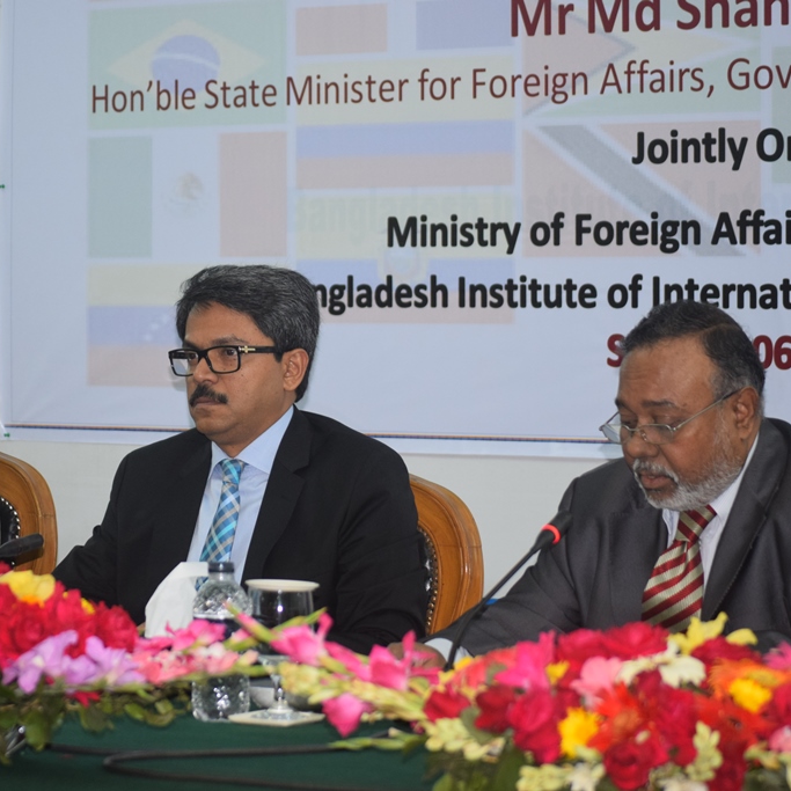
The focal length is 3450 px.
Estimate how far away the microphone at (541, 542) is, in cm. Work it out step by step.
Opposite edges: (570, 515), (445, 663)
Actual size parallel to the image plane ≈ 23.1 cm
Apparent size = √((570 - 445)² + (663 - 515)²) = 194 px
Distance from the camera = focal length × actual size / apparent size = 3450 × 23.1 / 194 = 410.8 cm
